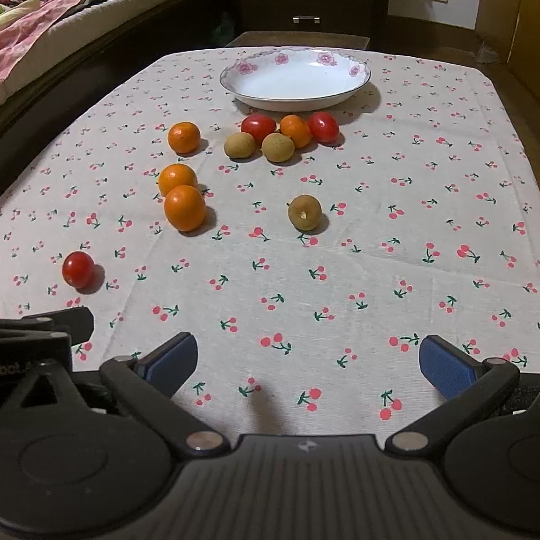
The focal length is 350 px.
Q1. As the camera sees it, on which side, right or left, is the small brown fruit near [304, 210] free to be touched without a sideways swipe also catching the red tomato near [78, 270]?
A1. right

Q2. Suppose the image were accidentally flipped horizontally. Would the small brown fruit near [304, 210] then show up to the left or right of the red tomato near [78, 270]?
A2. left

